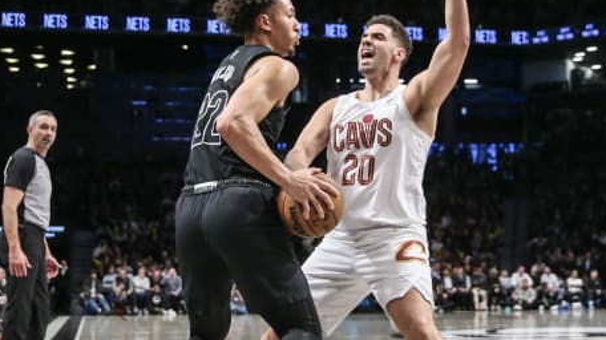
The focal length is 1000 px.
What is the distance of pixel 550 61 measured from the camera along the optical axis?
34.7 m

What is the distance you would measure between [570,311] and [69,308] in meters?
10.7

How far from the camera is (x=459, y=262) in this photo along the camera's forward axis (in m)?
24.3

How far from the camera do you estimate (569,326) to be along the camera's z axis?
14.1 meters

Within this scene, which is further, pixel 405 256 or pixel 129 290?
pixel 129 290

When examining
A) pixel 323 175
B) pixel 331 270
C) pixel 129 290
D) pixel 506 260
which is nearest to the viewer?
pixel 323 175

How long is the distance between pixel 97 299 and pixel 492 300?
857cm

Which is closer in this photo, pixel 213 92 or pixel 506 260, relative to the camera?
pixel 213 92

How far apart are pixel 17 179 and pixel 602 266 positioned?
21.1 meters

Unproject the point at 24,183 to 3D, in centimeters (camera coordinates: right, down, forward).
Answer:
(-164, 8, 594)

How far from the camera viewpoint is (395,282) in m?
3.88

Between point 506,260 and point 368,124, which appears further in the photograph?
point 506,260

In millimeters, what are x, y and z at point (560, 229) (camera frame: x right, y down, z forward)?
(7072, 1625, 27332)

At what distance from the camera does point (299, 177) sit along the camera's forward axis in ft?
10.5

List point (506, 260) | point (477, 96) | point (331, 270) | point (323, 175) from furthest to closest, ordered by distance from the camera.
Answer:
1. point (477, 96)
2. point (506, 260)
3. point (331, 270)
4. point (323, 175)

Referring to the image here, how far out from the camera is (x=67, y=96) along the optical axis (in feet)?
101

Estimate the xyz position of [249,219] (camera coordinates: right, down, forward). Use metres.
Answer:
(-0.17, 0.16, 3.21)

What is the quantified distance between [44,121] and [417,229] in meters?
2.95

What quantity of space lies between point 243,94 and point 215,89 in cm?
26

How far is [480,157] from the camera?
34.0 meters

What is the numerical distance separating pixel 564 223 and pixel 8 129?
16295mm

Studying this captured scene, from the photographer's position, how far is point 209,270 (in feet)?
11.1

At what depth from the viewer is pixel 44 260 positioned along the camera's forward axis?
6050mm
